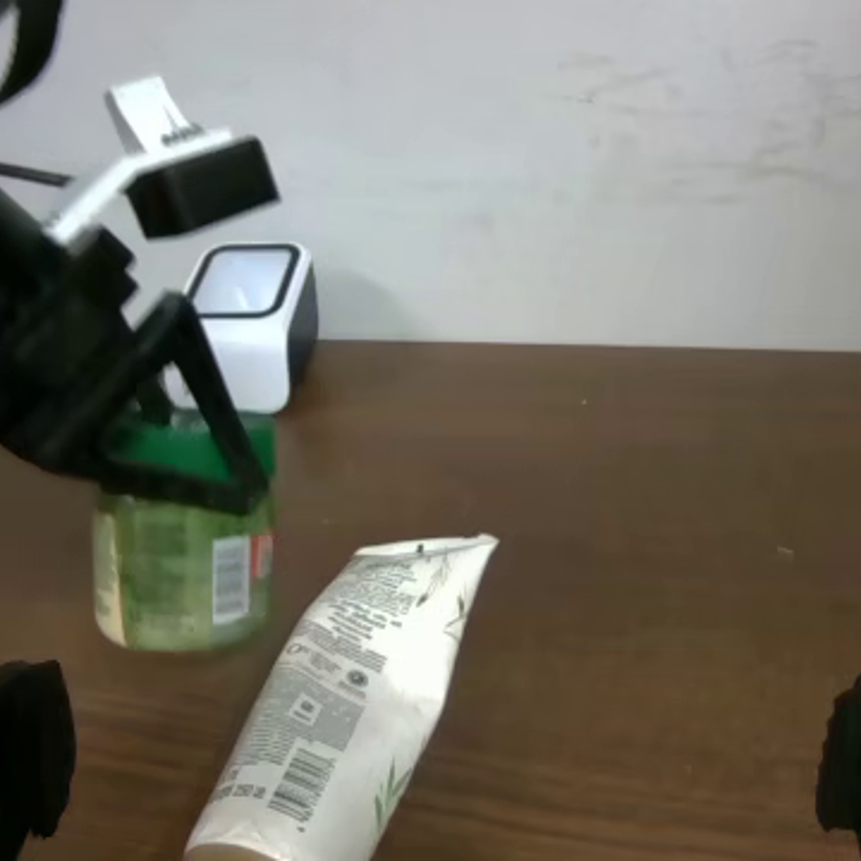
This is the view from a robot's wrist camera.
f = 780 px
Lining up the fingers on the barcode at [295, 797] means moving them 0.042 m left and 0.123 m down.
The camera sees the barcode at [295, 797] at a depth of 0.228 m.
